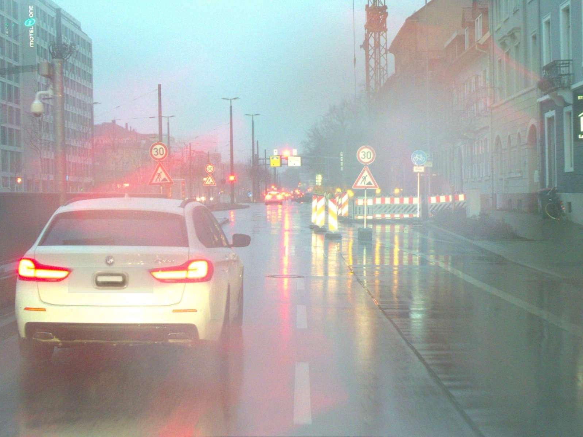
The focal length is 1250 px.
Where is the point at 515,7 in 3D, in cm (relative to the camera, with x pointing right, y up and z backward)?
(1037, 970, -5782)

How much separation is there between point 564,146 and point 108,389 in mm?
41152

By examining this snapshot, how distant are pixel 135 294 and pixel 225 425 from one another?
3.99ft

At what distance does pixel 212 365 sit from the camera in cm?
960

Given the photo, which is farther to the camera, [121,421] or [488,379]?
[488,379]

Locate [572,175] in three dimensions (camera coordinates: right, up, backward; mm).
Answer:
(10355, 1588, -46101)

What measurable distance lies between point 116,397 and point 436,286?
132ft

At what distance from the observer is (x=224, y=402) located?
9.55m

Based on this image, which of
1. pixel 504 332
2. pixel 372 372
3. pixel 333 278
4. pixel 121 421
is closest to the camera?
pixel 121 421

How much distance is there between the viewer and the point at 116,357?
31.6ft

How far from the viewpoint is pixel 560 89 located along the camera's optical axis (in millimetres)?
44876

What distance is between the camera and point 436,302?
4903 centimetres

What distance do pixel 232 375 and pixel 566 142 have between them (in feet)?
134

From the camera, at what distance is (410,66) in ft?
160

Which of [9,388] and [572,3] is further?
[572,3]

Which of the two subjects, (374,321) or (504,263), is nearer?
(374,321)

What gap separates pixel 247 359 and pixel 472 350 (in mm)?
39760

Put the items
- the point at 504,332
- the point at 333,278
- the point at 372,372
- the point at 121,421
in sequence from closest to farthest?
the point at 121,421 → the point at 372,372 → the point at 333,278 → the point at 504,332

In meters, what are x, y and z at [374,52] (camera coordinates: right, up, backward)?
(2.62, 5.20, -39.43)

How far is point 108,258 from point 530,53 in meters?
40.2

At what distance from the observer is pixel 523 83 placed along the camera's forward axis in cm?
5649

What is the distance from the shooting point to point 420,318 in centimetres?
4899

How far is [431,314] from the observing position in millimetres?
48997
